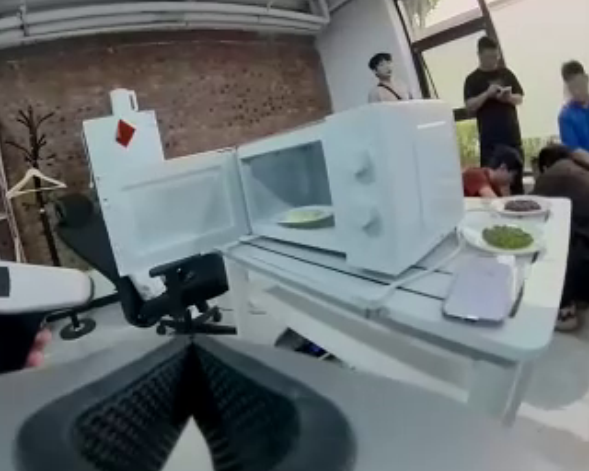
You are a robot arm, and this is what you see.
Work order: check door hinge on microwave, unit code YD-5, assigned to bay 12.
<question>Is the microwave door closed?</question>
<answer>No, it's open.</answer>
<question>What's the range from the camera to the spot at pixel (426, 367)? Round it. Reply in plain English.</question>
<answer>The camera is separated from the spot at pixel (426, 367) by 49 centimeters.</answer>
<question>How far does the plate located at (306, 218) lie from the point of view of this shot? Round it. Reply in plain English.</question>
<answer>From the lens, the plate located at (306, 218) is about 60 centimeters away.</answer>
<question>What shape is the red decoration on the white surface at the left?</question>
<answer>It is shaped like a diamond.</answer>
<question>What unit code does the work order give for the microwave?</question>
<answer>YD-5</answer>
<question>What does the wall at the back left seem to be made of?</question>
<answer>Brick</answer>
